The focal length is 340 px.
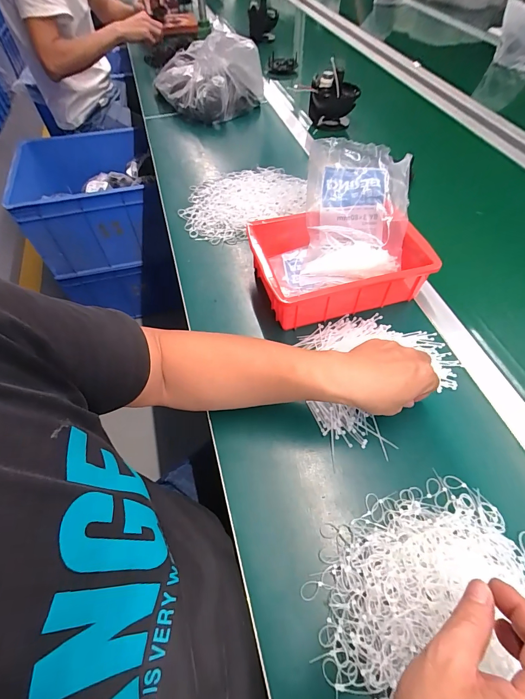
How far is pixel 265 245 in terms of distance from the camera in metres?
0.568

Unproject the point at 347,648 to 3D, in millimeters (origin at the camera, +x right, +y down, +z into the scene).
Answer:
(74, 260, 293)

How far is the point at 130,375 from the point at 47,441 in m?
0.124

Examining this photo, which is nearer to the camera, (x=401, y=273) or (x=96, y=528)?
(x=96, y=528)

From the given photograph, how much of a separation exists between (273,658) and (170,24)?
1941 millimetres

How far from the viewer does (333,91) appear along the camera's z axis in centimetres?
84.2

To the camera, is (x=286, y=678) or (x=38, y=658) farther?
(x=286, y=678)

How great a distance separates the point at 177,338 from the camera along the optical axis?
1.235 ft

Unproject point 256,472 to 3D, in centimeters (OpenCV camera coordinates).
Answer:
(-0.6, 13.8, 37.7)

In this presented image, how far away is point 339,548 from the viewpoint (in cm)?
33.9

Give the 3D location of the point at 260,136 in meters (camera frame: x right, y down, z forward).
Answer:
(-0.007, -0.579, 0.914)

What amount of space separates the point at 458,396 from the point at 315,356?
0.721ft

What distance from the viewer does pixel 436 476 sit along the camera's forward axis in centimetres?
37.9

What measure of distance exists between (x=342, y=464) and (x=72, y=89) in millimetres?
1610

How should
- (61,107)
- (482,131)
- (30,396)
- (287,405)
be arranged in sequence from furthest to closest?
(61,107), (482,131), (287,405), (30,396)

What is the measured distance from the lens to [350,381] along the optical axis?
337 mm

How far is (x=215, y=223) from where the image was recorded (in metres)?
0.632

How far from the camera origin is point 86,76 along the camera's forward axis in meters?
1.265

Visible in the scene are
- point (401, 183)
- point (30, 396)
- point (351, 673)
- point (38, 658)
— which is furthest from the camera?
point (401, 183)

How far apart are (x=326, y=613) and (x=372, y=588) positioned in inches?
1.89

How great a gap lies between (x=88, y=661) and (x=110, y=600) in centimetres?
2.6

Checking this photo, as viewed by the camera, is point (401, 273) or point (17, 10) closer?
point (401, 273)

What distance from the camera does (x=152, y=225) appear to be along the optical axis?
1.133 meters
